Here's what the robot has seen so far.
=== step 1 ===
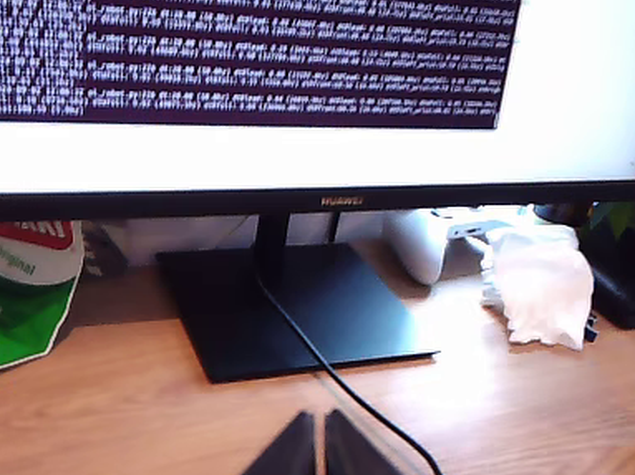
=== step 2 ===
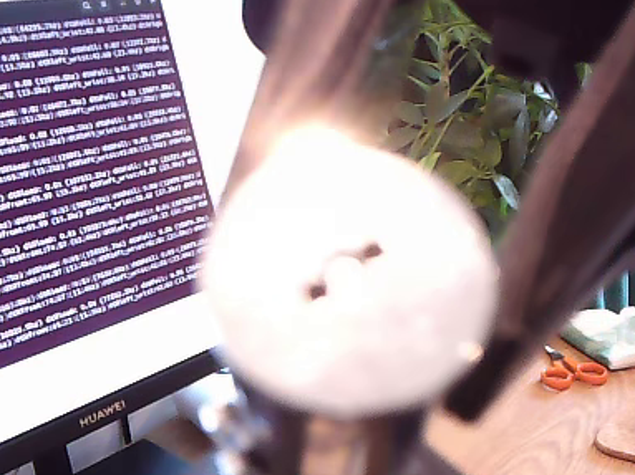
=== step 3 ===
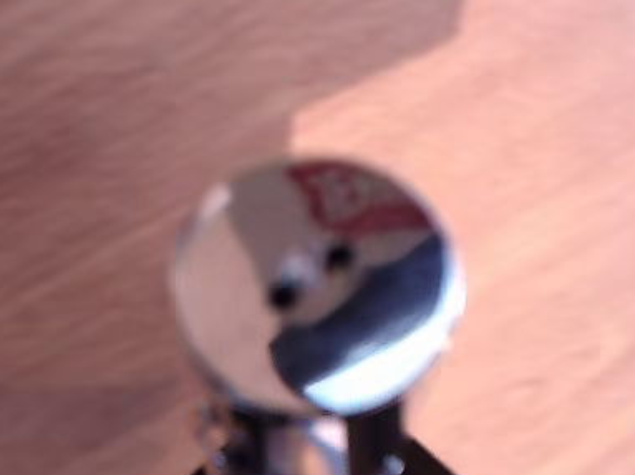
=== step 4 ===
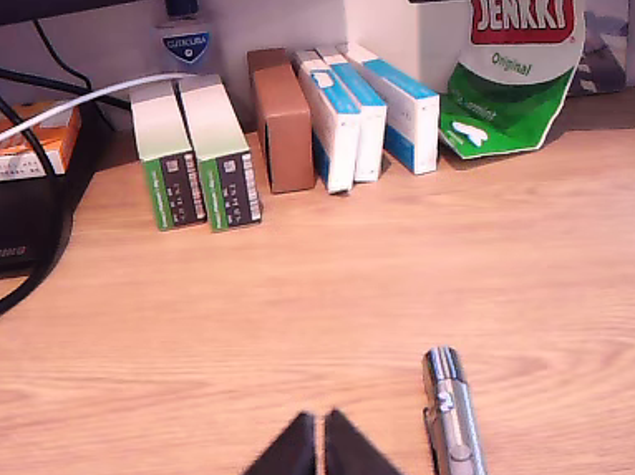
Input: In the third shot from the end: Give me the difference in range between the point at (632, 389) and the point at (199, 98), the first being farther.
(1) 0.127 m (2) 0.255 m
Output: (1)
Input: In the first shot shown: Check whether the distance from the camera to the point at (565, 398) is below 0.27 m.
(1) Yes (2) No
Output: (2)
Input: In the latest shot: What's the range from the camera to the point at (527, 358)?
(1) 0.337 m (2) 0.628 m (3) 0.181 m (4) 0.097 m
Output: (1)
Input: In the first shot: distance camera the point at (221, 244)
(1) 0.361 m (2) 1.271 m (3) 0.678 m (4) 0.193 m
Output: (3)
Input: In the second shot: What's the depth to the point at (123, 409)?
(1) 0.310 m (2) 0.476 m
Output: (2)
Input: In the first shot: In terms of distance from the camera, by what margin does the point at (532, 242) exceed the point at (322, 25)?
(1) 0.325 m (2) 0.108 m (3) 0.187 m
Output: (3)
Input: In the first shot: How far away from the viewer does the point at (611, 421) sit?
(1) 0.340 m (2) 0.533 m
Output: (2)
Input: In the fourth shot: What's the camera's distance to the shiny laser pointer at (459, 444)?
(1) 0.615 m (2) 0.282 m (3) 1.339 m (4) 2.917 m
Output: (2)
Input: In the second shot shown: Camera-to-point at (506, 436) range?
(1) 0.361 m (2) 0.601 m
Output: (2)
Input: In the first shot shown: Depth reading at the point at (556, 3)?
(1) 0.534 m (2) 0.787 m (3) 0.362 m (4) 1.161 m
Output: (1)
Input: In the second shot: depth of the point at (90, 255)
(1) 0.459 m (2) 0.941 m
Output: (1)
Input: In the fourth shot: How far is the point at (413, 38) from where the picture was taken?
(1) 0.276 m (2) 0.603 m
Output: (2)
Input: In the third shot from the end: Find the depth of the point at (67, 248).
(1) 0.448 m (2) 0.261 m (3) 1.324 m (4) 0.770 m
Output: (1)
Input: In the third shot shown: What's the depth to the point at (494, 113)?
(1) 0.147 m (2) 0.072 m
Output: (1)
